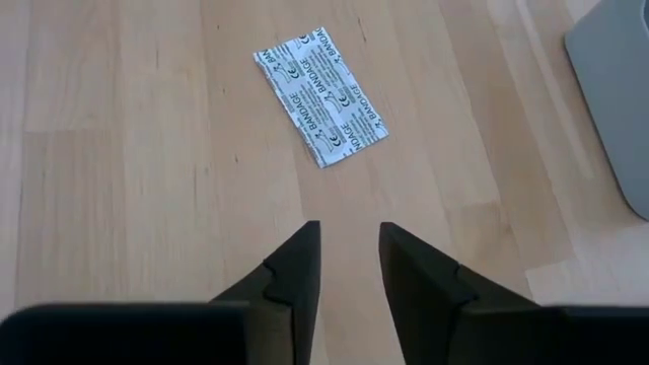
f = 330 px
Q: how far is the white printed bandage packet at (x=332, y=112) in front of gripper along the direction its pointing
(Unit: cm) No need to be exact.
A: The approach depth from the fingertips to the white printed bandage packet at (x=332, y=112) is about 13 cm.
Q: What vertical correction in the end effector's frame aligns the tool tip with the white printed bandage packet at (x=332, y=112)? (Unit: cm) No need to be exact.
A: For the arm to point straight at the white printed bandage packet at (x=332, y=112), its up/down shift in the gripper frame is 2 cm up.
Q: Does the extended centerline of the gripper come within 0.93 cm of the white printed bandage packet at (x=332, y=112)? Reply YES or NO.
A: NO
